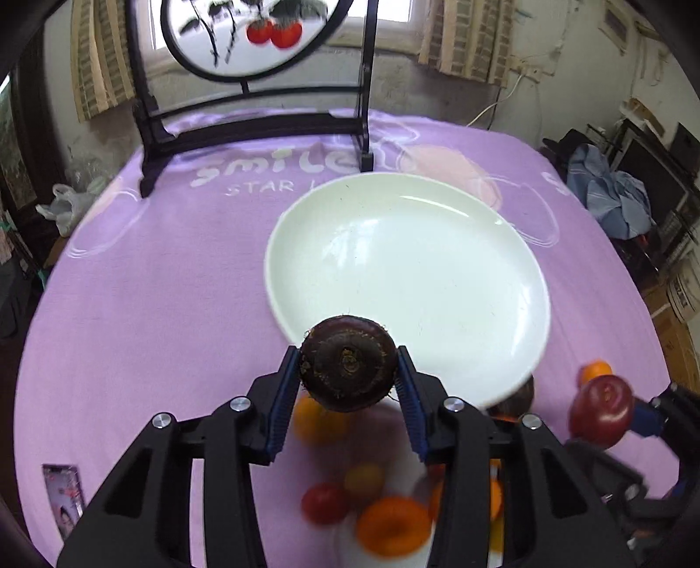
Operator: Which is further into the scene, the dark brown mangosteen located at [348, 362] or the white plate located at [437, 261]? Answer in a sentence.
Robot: Comparing the white plate located at [437, 261] and the dark brown mangosteen located at [348, 362], the more distant object is the white plate.
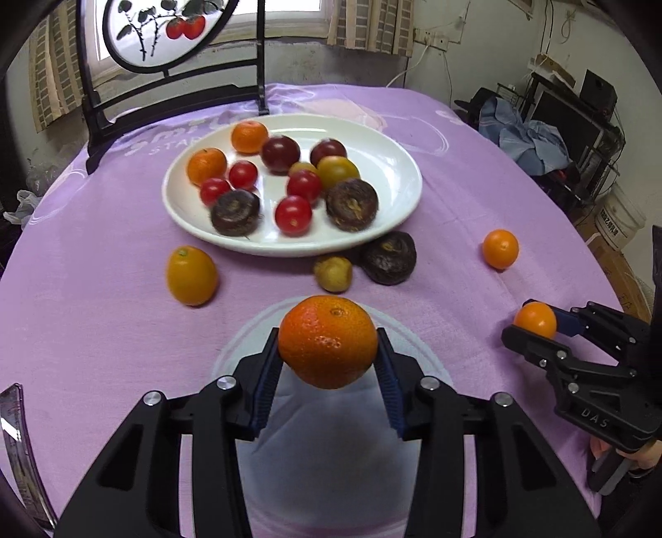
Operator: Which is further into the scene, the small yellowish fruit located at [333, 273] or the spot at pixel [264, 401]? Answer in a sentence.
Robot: Comparing the spot at pixel [264, 401] and the small yellowish fruit located at [333, 273], the more distant object is the small yellowish fruit located at [333, 273].
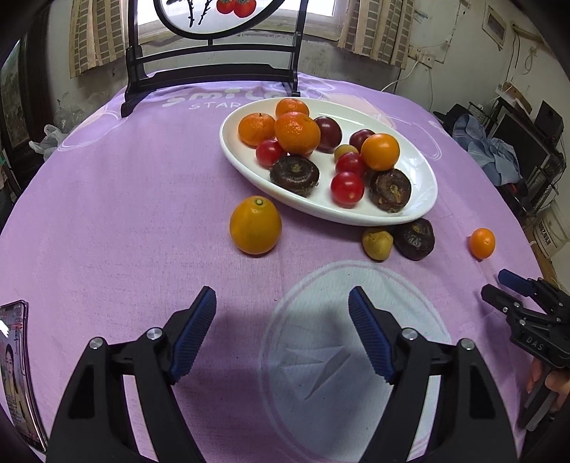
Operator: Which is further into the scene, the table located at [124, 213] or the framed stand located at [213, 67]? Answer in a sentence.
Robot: Comparing the framed stand located at [213, 67] and the table located at [124, 213], the more distant object is the framed stand.
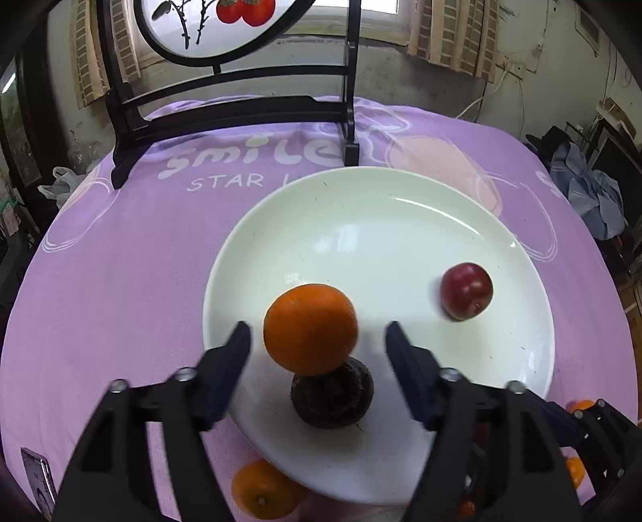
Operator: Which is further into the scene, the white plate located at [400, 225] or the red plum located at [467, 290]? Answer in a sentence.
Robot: Comparing the red plum located at [467, 290] and the white plate located at [400, 225], the more distant object is the white plate.
